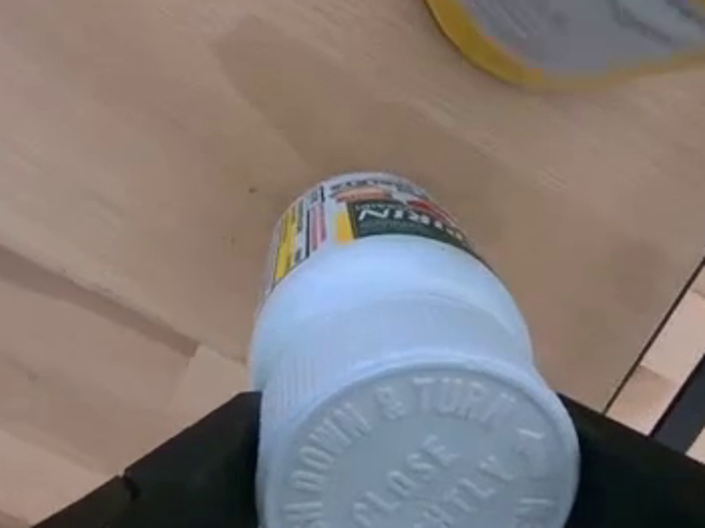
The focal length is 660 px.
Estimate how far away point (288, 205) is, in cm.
17.1
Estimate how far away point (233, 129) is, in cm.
16.6
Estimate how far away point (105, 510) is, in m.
0.066
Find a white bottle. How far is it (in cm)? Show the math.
Pixel: (408, 450)
Edges: (262, 400), (549, 389)
Apparent size = sqrt((549 - 262)**2 + (400 - 389)**2) = 287 px
Real size ~ 3.8 cm
Distance = focal length * real size / apparent size = 660 * 3.8 / 287 = 8.7 cm
